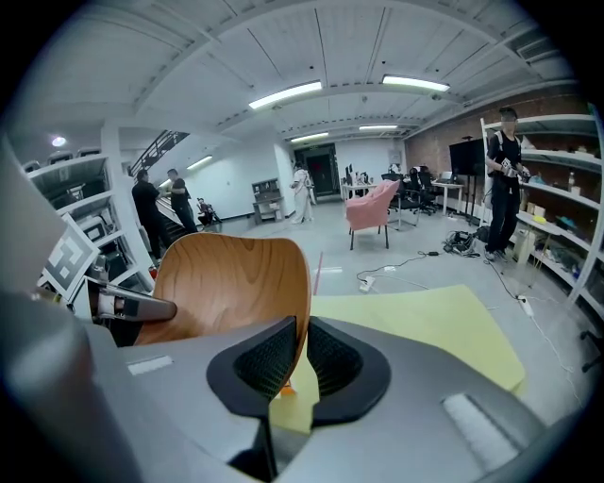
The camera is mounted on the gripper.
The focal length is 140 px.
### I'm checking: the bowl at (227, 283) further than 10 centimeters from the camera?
Yes.

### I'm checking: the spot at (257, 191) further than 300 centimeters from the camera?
Yes.

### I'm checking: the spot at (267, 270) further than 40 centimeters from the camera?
No.

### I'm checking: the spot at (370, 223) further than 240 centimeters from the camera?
No.

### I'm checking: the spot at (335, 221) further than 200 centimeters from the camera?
Yes.

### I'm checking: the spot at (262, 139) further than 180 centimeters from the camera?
Yes.

